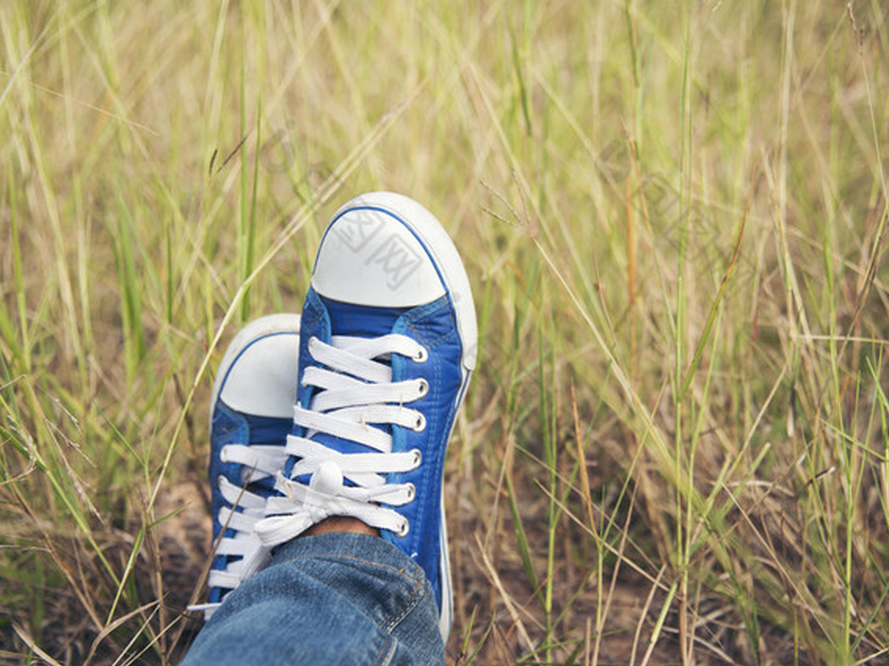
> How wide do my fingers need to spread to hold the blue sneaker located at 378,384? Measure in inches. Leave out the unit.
3.9
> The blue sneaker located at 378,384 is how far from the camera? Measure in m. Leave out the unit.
0.531
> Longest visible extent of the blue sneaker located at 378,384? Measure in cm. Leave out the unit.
27.4
